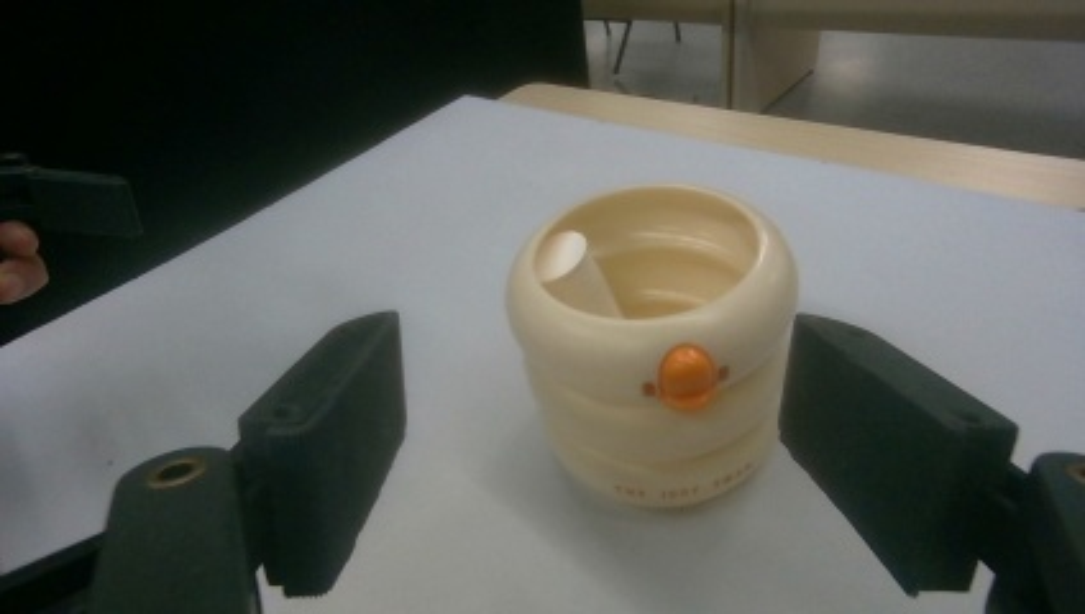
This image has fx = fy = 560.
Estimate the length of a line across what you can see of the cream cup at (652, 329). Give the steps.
True size ≈ 12.6 cm
Opposite edges: (652, 188), (652, 505)
Size in pixels = 505 - 188 = 317 px
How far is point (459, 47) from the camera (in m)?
1.073
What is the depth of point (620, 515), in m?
0.230
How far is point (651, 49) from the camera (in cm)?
258.1
